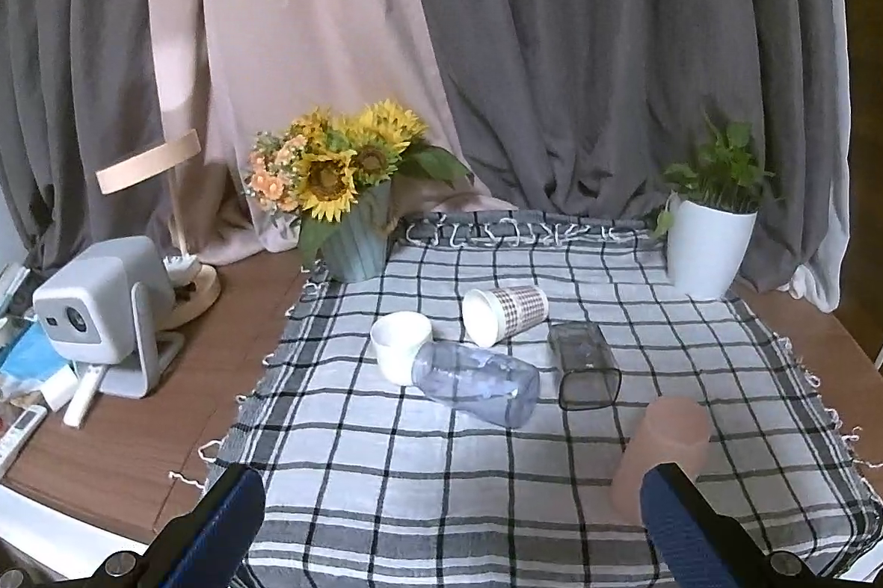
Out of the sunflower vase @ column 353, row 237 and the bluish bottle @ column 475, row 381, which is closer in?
bluish bottle
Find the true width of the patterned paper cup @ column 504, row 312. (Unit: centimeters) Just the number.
5.9
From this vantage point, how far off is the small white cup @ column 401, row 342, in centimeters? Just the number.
52.1
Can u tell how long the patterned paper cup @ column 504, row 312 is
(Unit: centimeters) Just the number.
10.8
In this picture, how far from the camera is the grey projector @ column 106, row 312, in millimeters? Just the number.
431
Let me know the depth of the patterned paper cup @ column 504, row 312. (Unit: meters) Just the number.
0.539
